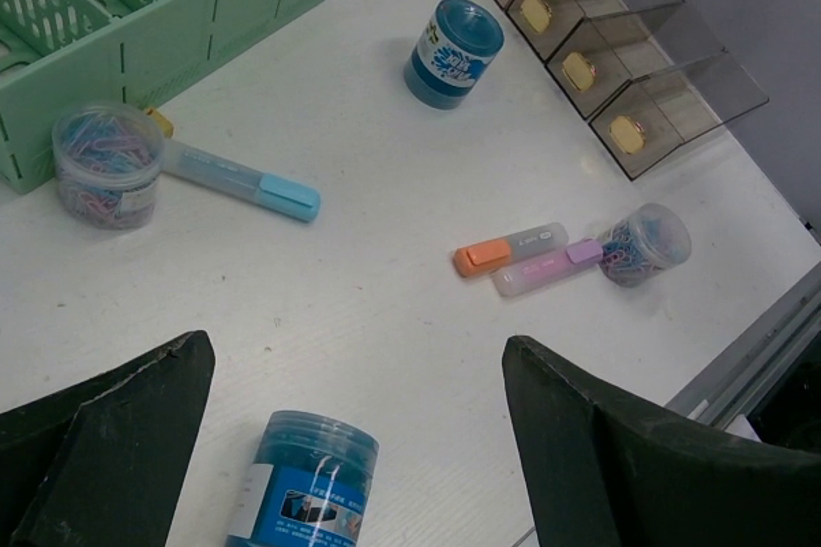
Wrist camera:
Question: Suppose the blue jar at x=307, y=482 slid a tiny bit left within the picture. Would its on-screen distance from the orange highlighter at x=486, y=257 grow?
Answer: yes

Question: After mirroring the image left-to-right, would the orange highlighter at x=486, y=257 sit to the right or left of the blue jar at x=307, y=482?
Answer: left

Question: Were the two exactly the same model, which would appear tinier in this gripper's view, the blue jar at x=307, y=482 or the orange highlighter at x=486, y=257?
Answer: the orange highlighter

